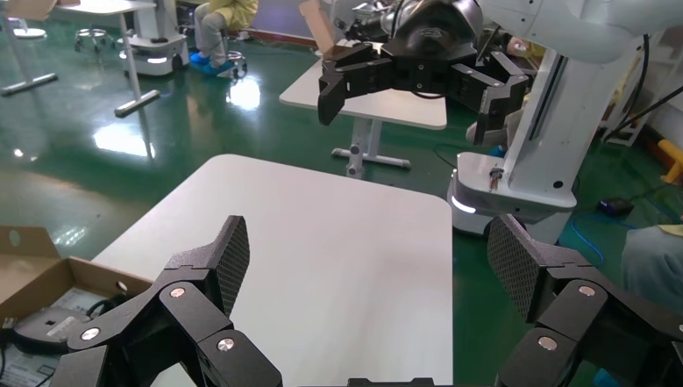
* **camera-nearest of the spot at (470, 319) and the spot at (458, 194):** the spot at (470, 319)
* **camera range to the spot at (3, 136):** 2.41 m
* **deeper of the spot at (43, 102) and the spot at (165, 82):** the spot at (165, 82)
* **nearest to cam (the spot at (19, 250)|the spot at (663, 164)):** the spot at (19, 250)
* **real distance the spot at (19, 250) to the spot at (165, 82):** 3.39 m
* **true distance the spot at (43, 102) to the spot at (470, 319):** 3.36 m
